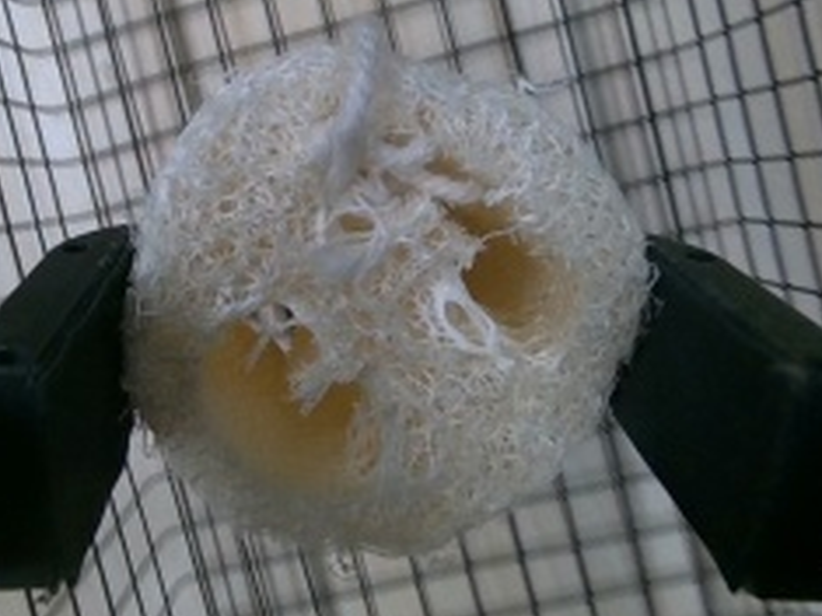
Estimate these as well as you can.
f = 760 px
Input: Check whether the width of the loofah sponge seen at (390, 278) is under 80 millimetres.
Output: Yes
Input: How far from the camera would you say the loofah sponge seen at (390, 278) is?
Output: ~0.071 metres
